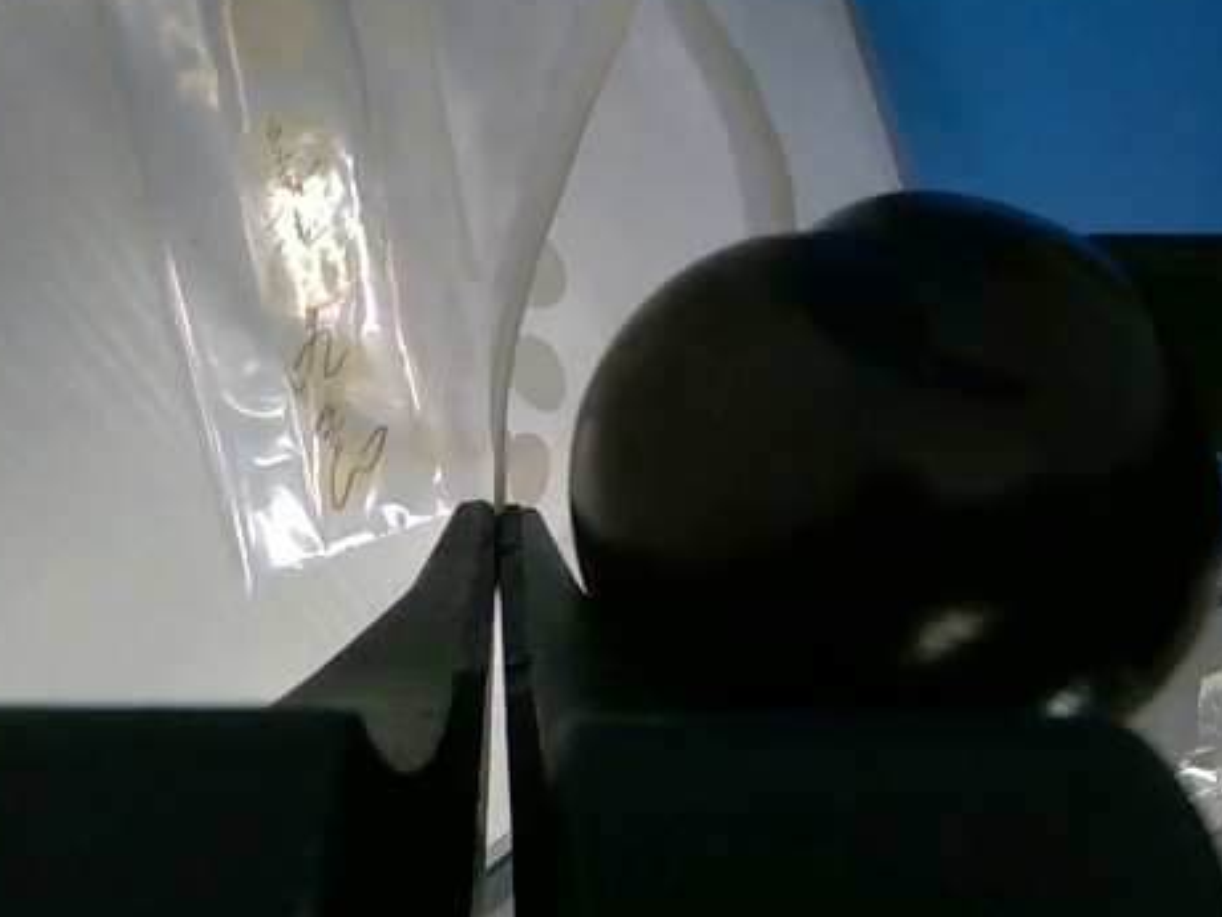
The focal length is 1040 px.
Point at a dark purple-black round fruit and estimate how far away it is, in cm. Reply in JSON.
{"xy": [896, 466], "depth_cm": 8.3}
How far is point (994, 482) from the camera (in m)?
0.082
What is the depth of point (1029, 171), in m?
0.222
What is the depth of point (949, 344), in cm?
8.8
